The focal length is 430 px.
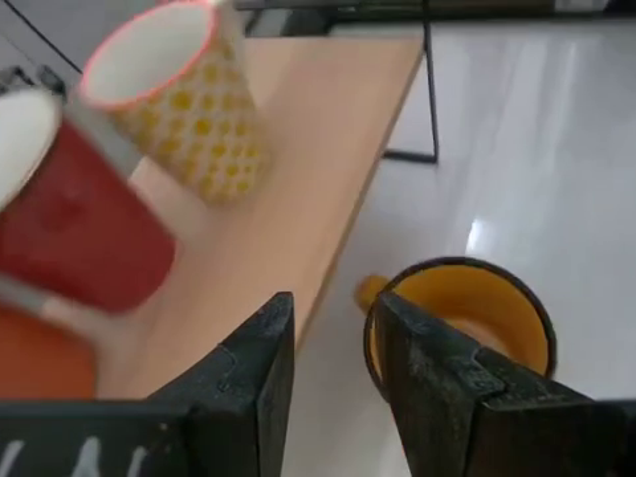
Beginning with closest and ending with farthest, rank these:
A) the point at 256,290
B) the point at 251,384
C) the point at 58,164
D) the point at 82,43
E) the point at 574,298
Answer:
the point at 251,384
the point at 58,164
the point at 256,290
the point at 574,298
the point at 82,43

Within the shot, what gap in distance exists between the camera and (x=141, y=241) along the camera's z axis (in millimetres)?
252

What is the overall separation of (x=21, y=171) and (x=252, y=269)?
5.21 inches

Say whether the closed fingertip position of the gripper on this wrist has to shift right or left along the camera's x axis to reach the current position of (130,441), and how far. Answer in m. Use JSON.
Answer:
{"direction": "left", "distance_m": 0.021}

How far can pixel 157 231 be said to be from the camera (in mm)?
269

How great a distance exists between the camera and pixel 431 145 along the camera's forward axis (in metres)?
0.47

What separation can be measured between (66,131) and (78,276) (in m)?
0.07

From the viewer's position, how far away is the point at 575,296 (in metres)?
0.35

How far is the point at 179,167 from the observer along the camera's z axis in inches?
10.30

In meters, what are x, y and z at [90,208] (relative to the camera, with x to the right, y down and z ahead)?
(-0.116, -0.015, 0.213)

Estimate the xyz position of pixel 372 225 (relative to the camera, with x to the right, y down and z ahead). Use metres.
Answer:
(0.055, -0.013, 0.437)

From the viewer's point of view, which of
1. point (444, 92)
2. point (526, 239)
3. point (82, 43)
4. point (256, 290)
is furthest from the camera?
point (82, 43)

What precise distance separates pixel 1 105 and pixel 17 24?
130.17 inches

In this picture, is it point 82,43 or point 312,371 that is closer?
point 312,371

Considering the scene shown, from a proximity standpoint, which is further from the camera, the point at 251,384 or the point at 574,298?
the point at 574,298

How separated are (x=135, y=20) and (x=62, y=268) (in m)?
0.15

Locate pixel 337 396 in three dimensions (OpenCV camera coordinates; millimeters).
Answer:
(16, 135, 364)

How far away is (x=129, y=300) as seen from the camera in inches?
10.25

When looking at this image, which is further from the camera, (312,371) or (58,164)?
(312,371)

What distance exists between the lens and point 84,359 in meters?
0.25

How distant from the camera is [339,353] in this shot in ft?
1.25

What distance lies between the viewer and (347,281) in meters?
0.41

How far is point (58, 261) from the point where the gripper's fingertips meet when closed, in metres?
0.17

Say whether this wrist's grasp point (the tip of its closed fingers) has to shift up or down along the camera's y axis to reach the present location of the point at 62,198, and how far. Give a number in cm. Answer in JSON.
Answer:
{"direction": "up", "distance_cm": 3.9}

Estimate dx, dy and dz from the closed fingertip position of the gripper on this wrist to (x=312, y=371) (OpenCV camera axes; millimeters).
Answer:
(-11, 98, 271)

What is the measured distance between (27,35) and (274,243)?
10.655 feet

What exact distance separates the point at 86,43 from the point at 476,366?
2865 mm
